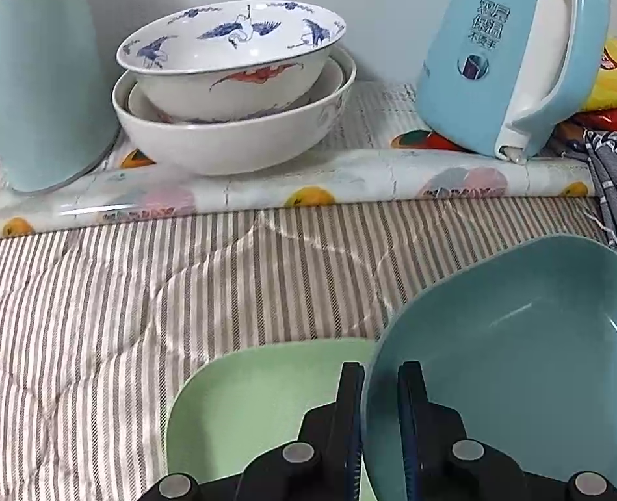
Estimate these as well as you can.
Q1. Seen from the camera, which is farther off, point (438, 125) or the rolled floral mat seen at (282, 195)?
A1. Point (438, 125)

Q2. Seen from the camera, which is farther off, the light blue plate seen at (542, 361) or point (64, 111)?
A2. Point (64, 111)

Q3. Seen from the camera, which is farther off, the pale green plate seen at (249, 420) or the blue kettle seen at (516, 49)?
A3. The blue kettle

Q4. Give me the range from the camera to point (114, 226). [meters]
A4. 0.289 meters

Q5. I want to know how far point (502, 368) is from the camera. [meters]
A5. 0.133 meters

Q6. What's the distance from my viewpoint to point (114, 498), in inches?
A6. 7.0 inches

